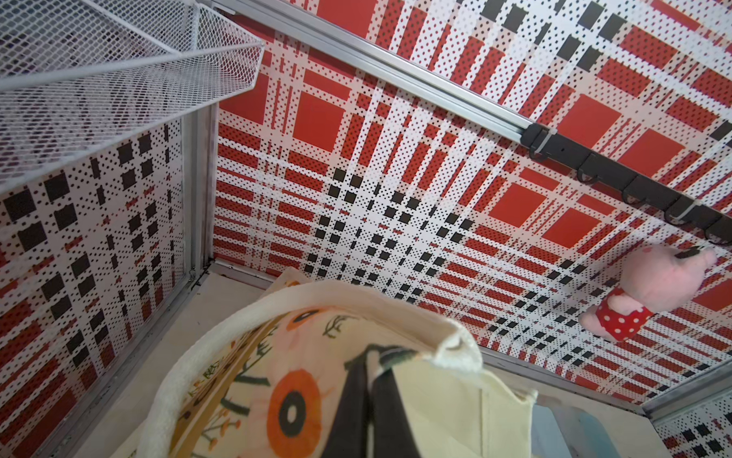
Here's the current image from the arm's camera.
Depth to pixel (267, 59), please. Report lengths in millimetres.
374mm
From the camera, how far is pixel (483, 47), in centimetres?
34.7cm
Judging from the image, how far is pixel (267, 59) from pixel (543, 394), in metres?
0.843m
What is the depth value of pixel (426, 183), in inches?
18.5in
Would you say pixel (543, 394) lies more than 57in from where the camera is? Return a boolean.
false
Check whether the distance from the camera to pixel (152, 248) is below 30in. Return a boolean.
true
